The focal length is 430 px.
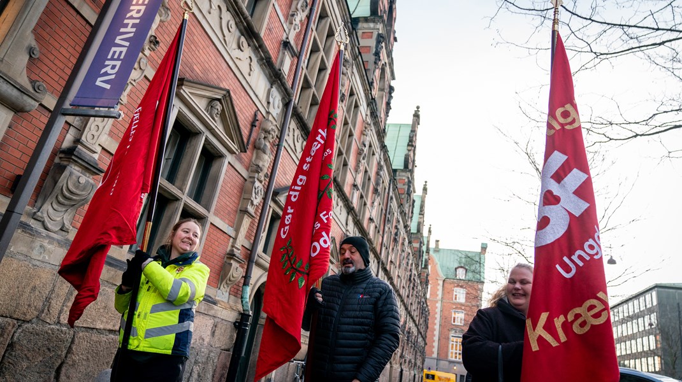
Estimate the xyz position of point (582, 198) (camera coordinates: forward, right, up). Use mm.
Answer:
(2664, 1479, -49)

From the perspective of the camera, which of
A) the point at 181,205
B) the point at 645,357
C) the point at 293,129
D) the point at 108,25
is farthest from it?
the point at 645,357

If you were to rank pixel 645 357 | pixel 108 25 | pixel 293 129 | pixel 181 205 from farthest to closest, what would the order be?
pixel 645 357
pixel 293 129
pixel 181 205
pixel 108 25

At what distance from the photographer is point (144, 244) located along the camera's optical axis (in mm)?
2805

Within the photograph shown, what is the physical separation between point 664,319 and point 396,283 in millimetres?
35018

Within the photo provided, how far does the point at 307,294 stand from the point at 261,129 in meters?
5.00

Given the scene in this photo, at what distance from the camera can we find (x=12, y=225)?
2.91 meters

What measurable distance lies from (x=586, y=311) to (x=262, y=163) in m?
6.57

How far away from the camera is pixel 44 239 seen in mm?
3967

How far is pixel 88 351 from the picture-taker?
4473 millimetres

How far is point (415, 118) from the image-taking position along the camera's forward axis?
111 ft

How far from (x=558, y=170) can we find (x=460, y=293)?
6409cm

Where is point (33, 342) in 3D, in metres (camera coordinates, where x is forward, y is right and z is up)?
(3.83, -2.71, -1.34)

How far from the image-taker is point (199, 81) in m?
6.09

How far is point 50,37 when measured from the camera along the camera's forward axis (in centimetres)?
399

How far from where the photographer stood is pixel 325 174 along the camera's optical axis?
14.7ft

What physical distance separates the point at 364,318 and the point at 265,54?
6.13 meters

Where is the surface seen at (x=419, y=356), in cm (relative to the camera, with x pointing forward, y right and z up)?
(4784, 867, -1828)

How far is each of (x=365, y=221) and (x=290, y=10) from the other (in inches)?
420

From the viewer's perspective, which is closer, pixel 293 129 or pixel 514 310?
pixel 514 310

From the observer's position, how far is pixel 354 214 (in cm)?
1563

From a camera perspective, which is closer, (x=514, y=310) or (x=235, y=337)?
(x=514, y=310)
